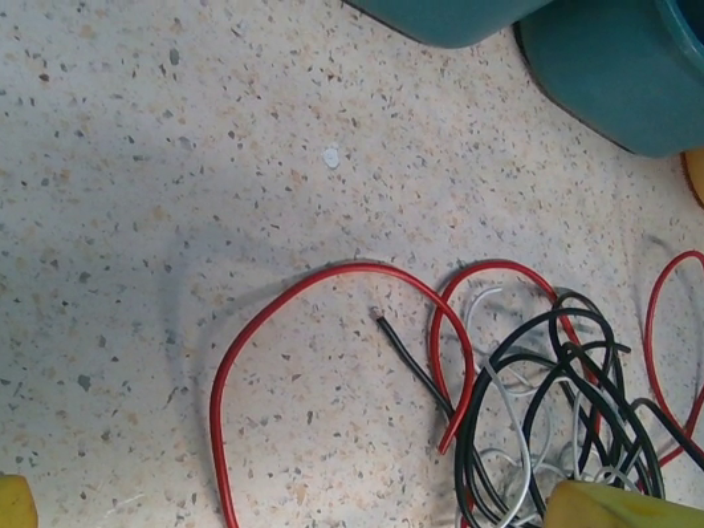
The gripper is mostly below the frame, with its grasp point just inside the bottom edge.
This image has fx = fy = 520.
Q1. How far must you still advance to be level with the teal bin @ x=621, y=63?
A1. About 7in along the axis.

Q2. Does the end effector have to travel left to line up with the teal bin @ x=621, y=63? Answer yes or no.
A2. no

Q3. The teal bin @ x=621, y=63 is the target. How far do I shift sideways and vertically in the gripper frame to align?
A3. It's 6in to the right and 3in up.

